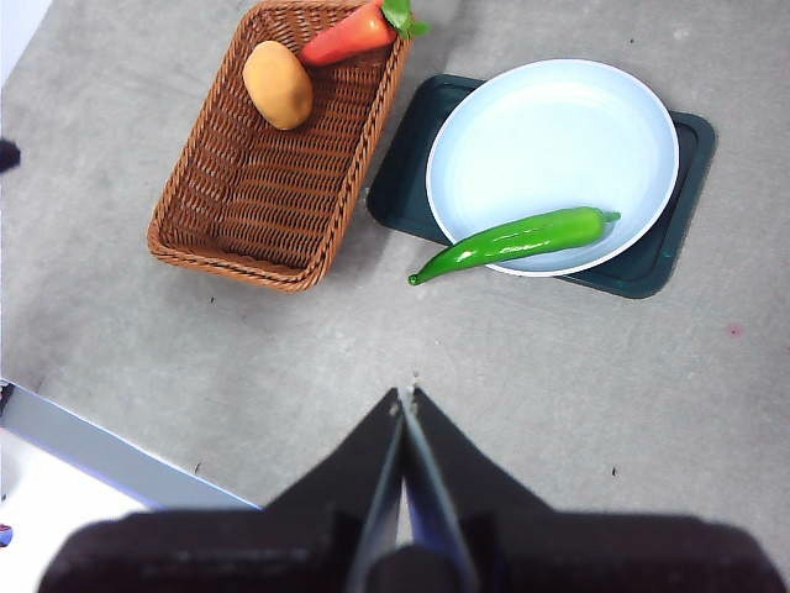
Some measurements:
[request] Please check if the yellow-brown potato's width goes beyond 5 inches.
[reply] no
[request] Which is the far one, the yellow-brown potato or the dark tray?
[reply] the yellow-brown potato
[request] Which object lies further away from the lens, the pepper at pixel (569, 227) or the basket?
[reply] the basket
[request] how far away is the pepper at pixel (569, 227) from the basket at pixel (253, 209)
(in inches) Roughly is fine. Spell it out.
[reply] twelve inches
